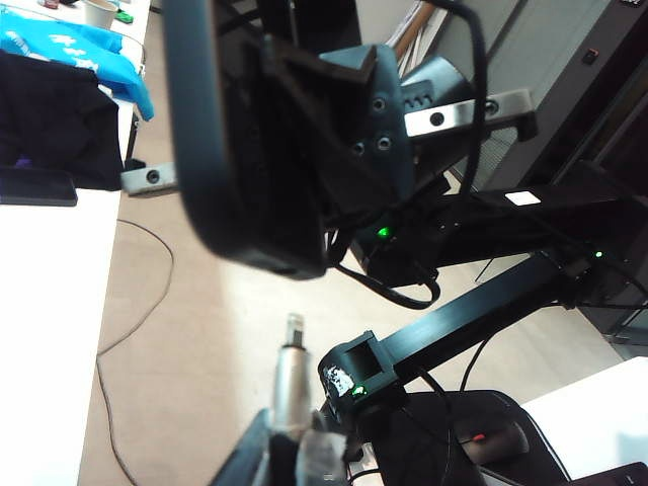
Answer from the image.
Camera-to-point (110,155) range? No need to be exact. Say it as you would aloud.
Twenty-seven inches

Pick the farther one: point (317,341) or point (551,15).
Point (551,15)

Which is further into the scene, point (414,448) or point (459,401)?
Point (459,401)

